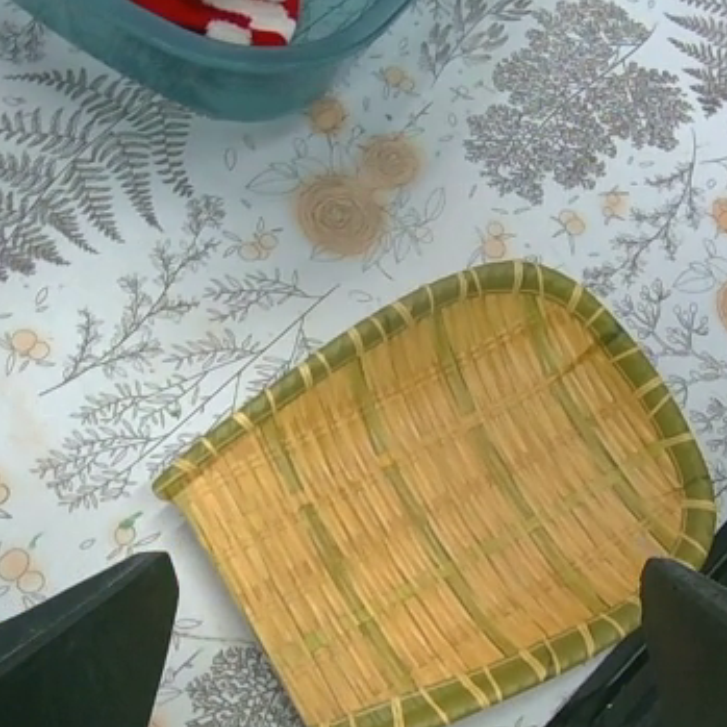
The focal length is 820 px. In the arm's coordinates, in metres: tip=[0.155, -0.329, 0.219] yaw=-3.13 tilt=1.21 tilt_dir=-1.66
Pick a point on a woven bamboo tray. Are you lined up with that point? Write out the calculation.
Woven bamboo tray: pixel (432, 517)
Spot straight below the gripper: (293, 663)
Error right in the picture: about 0.057 m
Error up in the picture: about 0.064 m
Picture right, in the arm's axes = (cos(yaw), sin(yaw)) = (cos(-3.13), sin(-3.13)) = (-1.000, -0.012)
Picture up, in the arm's axes = (-sin(yaw), cos(yaw)) = (0.012, -1.000)
Move = error right * picture right + error up * picture up = 0.057 * (-1.000, -0.012) + 0.064 * (0.012, -1.000) = (-0.056, -0.065) m
Goal = tip + move = (0.155, -0.329) + (-0.056, -0.065) = (0.099, -0.394) m
Distance to move = sqrt((-0.056)^2 + (-0.065)^2) = 0.086 m
Lined up (within 0.02 m)? 0.086 >= 0.02, so no
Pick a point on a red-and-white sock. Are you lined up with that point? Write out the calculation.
Red-and-white sock: pixel (242, 7)
Spot straight below the gripper: (293, 663)
Error right in the picture: about -0.042 m
Error up in the picture: about 0.308 m
Picture right, in the arm's axes = (cos(yaw), sin(yaw)) = (cos(-3.13), sin(-3.13)) = (-1.000, -0.012)
Picture up, in the arm's axes = (-sin(yaw), cos(yaw)) = (0.012, -1.000)
Move = error right * picture right + error up * picture up = -0.042 * (-1.000, -0.012) + 0.308 * (0.012, -1.000) = (0.046, -0.307) m
Goal = tip + move = (0.155, -0.329) + (0.046, -0.307) = (0.201, -0.636) m
Distance to move = sqrt(0.046^2 + (-0.307)^2) = 0.310 m
Lined up (within 0.02 m)? 0.310 >= 0.02, so no
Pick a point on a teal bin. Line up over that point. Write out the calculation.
Teal bin: pixel (217, 80)
Spot straight below the gripper: (293, 663)
Error right in the picture: about -0.049 m
Error up in the picture: about 0.234 m
Picture right, in the arm's axes = (cos(yaw), sin(yaw)) = (cos(-3.13), sin(-3.13)) = (-1.000, -0.012)
Picture up, in the arm's axes = (-sin(yaw), cos(yaw)) = (0.012, -1.000)
Move = error right * picture right + error up * picture up = -0.049 * (-1.000, -0.012) + 0.234 * (0.012, -1.000) = (0.052, -0.233) m
Goal = tip + move = (0.155, -0.329) + (0.052, -0.233) = (0.207, -0.562) m
Distance to move = sqrt(0.052^2 + (-0.233)^2) = 0.239 m
Lined up already (within 0.02 m)? 0.239 >= 0.02, so no
